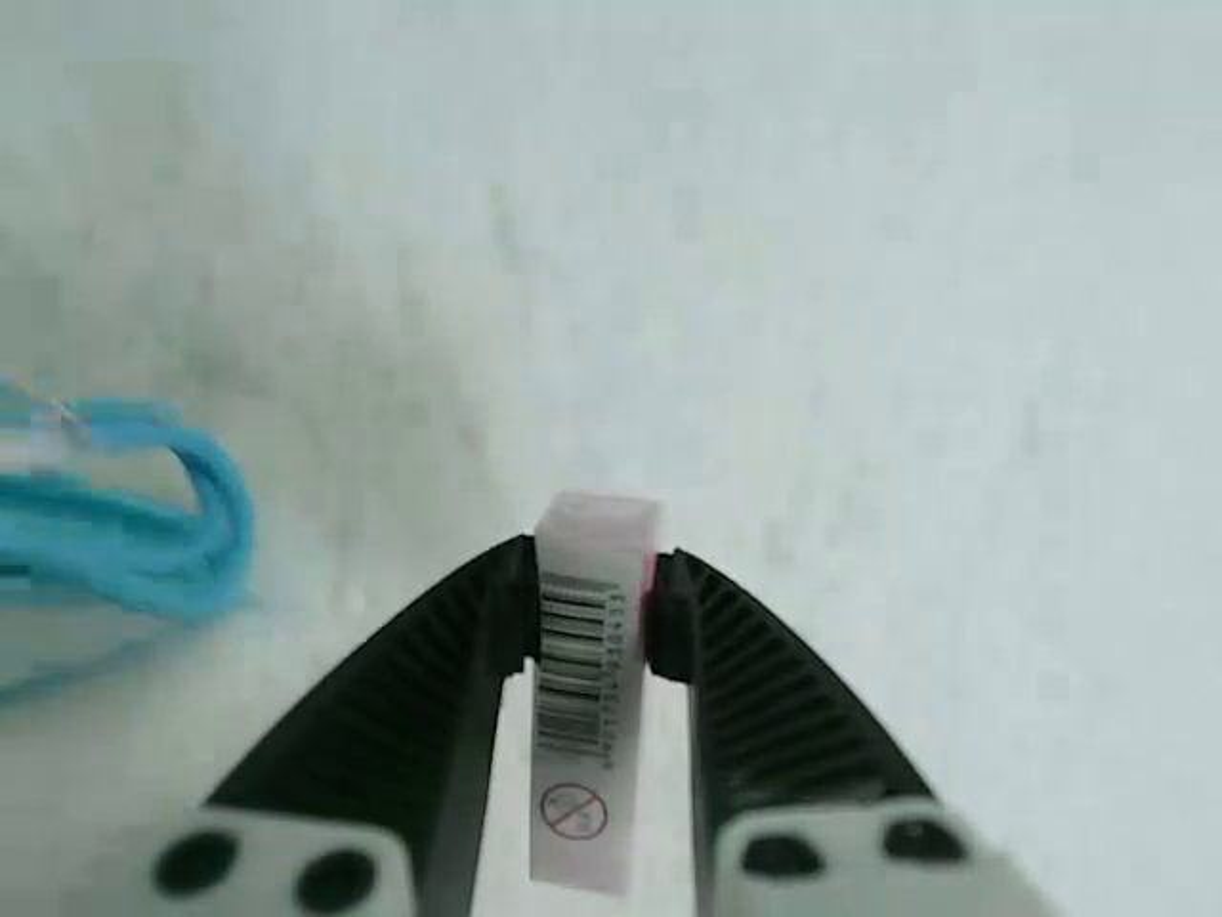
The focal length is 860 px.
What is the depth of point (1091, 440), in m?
0.227
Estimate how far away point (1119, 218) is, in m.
0.227
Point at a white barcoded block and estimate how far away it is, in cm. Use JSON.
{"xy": [583, 734], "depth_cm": 13.4}
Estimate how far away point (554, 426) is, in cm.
22.3
